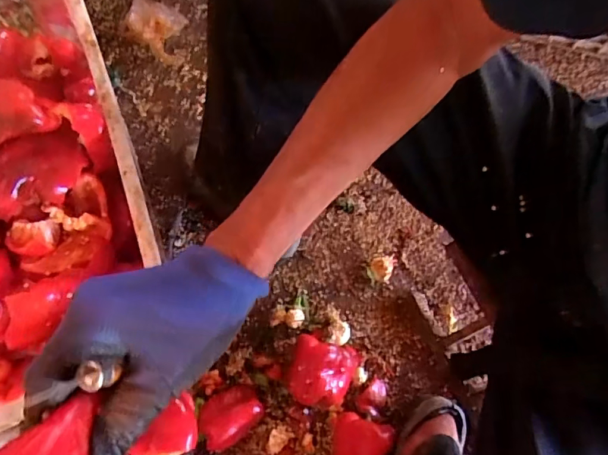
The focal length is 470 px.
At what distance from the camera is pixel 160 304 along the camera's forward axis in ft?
0.879

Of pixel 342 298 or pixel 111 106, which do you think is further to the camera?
pixel 342 298

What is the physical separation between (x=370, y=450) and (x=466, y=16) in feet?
1.890

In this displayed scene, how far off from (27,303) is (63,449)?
10.21 inches

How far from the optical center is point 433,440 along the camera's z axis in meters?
0.622

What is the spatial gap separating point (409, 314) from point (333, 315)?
0.129 m

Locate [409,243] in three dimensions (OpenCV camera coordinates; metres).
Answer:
(0.188, 0.028, 0.844)

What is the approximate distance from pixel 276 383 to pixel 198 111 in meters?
0.503

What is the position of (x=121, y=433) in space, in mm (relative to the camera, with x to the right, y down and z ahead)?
(-99, 112, 255)

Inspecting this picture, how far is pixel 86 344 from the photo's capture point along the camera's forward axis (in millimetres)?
247

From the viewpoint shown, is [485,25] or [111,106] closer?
[485,25]

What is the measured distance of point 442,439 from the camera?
62.2 cm

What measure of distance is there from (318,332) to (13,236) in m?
0.449

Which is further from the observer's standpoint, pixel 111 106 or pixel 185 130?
pixel 185 130

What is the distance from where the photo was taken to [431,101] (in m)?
0.361

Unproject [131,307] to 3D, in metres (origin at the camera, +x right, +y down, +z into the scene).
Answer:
(-0.097, 0.045, 0.264)

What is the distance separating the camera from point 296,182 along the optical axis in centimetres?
31.2

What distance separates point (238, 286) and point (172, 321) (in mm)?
44

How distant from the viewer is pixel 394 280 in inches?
32.21

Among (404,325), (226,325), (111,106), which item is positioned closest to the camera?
(226,325)

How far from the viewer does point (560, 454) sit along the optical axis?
0.361 meters

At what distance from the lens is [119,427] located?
0.835 ft

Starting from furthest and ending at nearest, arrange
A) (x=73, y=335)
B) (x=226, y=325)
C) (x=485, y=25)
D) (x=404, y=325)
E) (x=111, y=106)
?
(x=404, y=325) > (x=111, y=106) > (x=485, y=25) > (x=226, y=325) > (x=73, y=335)
